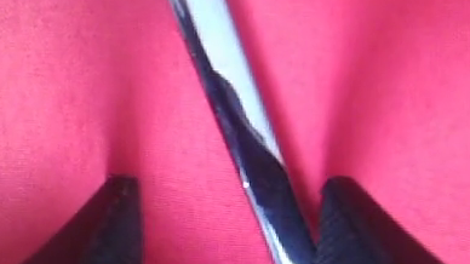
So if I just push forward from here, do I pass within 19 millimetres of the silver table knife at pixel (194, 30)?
nope

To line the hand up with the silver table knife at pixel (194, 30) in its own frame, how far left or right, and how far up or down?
left: 8 millimetres, then up: 39 millimetres

